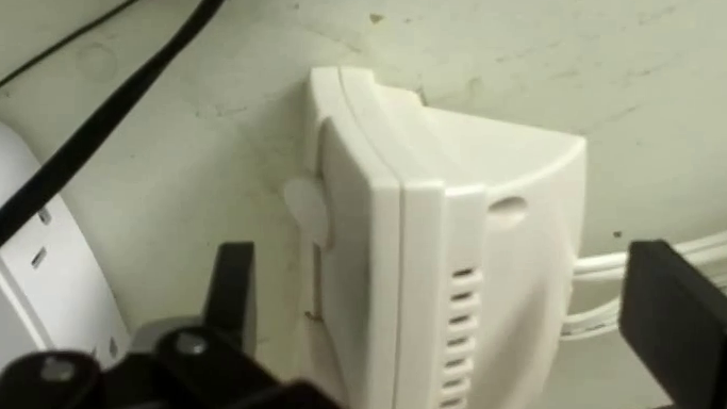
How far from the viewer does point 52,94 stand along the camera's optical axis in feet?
0.653

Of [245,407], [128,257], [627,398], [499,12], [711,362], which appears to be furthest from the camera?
[627,398]

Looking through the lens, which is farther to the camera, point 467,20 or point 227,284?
point 467,20

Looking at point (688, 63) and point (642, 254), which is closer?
point (642, 254)

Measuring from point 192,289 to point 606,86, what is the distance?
0.127 metres

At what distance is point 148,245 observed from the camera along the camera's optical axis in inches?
8.70

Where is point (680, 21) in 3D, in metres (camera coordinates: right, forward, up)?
(0.076, 0.194, 0.044)

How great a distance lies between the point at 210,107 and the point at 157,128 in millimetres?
16

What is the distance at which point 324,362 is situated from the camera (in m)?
0.173

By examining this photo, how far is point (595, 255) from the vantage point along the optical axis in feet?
0.737

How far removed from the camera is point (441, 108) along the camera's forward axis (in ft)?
0.664

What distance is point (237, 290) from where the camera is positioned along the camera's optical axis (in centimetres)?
13.7

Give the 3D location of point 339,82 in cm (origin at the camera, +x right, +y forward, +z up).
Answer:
(-0.6, 18.7, 2.9)

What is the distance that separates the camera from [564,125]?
206 millimetres

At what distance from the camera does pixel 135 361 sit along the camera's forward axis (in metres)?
0.121

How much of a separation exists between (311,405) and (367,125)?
0.261ft

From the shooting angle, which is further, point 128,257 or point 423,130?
point 128,257

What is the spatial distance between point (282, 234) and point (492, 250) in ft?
0.254

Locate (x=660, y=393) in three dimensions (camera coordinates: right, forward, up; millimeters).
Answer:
(90, 248, -57)

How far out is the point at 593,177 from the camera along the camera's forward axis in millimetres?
213

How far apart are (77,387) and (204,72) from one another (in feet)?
0.359

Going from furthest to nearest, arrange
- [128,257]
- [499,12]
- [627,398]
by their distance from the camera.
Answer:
[627,398] > [128,257] > [499,12]

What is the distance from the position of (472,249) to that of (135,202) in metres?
0.104
